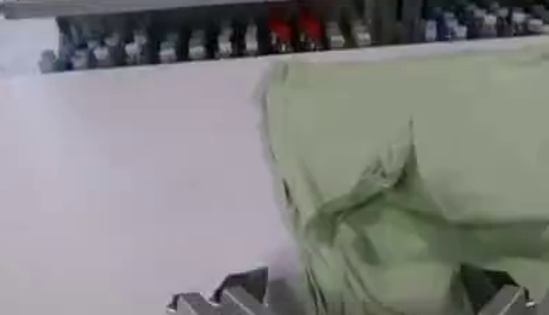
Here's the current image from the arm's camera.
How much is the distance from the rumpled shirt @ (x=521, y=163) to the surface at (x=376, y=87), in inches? 6.0 in
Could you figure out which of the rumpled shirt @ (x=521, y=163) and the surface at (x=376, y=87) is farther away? the surface at (x=376, y=87)
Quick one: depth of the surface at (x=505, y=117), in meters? 0.350 m
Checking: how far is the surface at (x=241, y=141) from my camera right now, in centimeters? 35.4 cm
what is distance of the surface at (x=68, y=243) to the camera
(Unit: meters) 0.275 m
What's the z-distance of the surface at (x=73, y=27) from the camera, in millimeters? 1397 mm
